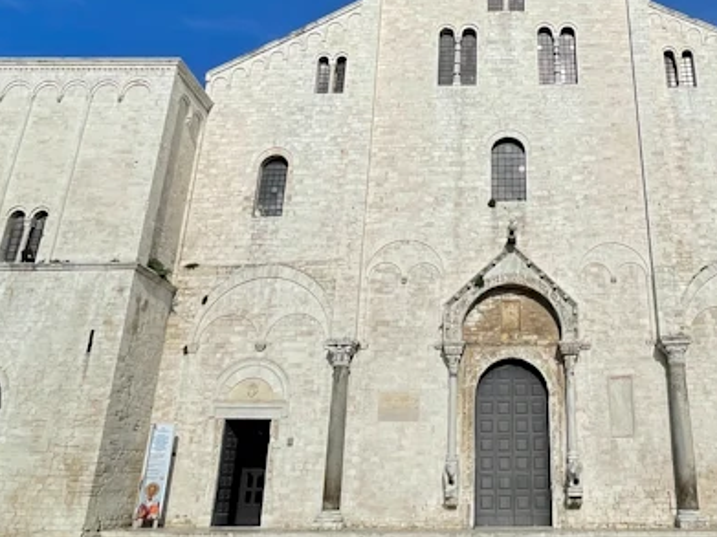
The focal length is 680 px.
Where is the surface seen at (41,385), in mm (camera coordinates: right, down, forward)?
(-6172, 2328, 15753)

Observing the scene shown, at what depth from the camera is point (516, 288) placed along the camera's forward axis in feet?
52.8

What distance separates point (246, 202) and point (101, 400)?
19.3 ft

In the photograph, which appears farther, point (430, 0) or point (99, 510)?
point (430, 0)

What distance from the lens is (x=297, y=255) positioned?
57.8 feet

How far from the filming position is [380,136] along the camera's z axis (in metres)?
18.2

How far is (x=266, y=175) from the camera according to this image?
19.0m

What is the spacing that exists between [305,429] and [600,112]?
35.6ft

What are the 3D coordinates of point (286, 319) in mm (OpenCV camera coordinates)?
(-1500, 1183, 17171)

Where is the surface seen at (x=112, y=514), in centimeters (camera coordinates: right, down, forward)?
(-472, 495, 1551)

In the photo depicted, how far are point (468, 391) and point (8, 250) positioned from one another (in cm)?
1104

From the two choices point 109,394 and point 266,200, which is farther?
point 266,200

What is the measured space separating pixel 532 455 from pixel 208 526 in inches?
288

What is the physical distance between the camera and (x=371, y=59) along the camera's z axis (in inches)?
747

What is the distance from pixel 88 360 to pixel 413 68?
10.6 m

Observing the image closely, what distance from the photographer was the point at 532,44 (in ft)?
59.6

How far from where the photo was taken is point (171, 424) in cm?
1686

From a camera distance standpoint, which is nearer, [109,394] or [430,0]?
[109,394]

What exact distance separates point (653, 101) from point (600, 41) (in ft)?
8.24

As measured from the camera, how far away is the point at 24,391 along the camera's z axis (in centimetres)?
1579

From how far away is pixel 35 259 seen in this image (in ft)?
56.7
